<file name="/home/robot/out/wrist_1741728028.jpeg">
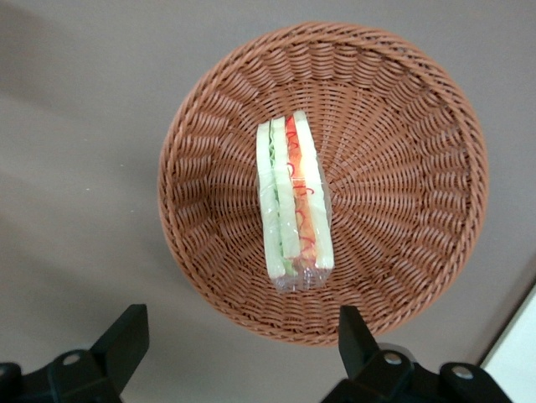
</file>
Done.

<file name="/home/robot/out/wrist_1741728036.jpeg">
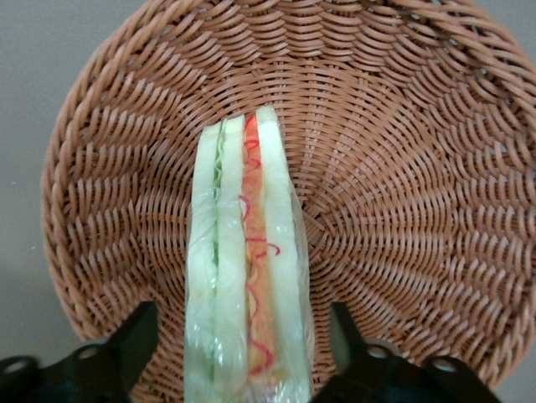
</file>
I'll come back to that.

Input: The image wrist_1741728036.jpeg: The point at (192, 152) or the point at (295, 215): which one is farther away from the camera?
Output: The point at (192, 152)
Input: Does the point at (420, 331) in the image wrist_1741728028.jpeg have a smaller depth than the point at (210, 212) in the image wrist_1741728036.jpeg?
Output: No
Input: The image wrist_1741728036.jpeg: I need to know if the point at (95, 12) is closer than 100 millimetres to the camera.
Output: No
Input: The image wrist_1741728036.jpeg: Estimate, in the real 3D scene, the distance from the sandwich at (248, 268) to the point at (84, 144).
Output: 119 millimetres
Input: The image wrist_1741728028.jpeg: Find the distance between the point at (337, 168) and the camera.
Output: 320 millimetres
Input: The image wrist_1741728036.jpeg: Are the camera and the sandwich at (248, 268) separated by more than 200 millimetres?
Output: No
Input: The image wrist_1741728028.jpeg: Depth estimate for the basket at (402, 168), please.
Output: 320 millimetres
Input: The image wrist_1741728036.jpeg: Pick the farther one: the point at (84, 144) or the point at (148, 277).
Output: The point at (148, 277)
